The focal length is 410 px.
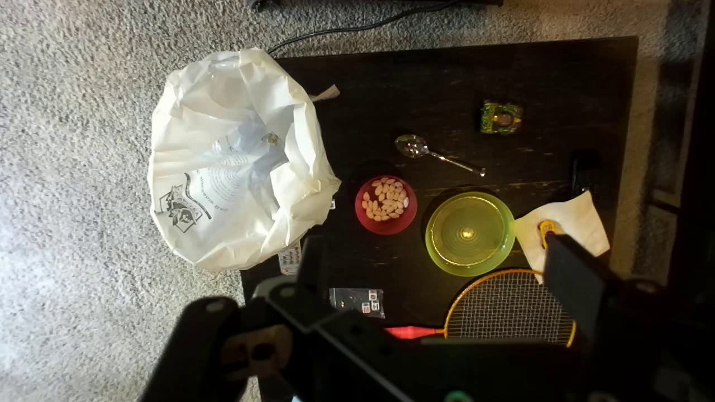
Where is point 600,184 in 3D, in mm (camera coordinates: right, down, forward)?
(485, -39, 827)

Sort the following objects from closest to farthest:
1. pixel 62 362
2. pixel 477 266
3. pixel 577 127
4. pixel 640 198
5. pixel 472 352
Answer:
1. pixel 472 352
2. pixel 577 127
3. pixel 477 266
4. pixel 640 198
5. pixel 62 362

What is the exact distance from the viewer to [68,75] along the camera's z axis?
122.9 centimetres

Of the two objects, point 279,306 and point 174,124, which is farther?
point 174,124

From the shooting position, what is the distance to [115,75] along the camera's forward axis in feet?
4.028

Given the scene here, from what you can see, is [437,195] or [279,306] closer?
[279,306]

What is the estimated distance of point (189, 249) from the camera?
0.587 metres

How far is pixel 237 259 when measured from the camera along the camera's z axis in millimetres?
583

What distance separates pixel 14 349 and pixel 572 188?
1952 mm

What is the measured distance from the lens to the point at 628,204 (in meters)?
1.426

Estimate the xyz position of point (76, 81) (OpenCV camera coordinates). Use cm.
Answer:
(-85.3, -37.0, 123.5)

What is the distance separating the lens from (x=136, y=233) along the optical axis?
1.386 m

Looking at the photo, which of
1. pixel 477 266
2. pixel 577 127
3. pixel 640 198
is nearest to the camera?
pixel 577 127

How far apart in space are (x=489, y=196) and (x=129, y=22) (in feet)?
3.655

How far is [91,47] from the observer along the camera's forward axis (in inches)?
47.38

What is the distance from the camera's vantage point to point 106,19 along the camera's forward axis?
46.43 inches

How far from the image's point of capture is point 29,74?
123.0 cm

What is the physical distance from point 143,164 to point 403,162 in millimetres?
925

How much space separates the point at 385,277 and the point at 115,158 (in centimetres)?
98.1

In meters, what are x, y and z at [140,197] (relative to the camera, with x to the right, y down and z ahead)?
(-0.722, -0.020, 1.347)

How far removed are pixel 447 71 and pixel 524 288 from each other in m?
0.492

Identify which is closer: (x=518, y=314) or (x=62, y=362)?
(x=518, y=314)

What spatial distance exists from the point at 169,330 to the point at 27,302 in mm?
512
